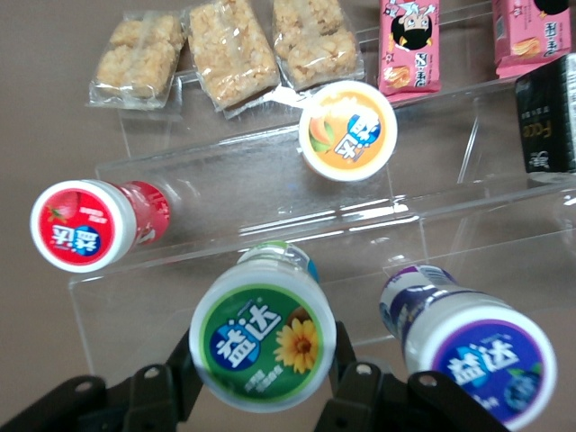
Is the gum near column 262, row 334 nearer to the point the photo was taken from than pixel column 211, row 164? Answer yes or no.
Yes.

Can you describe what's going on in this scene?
A black gripper reaches in from the bottom edge toward an assortment of small packaged goods. Round-lidded containers and wrapped snacks are set out on and around clear plastic tiers over a brownish surface.

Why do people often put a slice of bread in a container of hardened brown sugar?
The sugar absorbs moisture from the bread and becomes soft again.

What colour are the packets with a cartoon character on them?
They are pink.

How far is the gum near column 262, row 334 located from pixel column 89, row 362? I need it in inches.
14.2

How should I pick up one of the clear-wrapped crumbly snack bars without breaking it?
Gently, with a light grip.

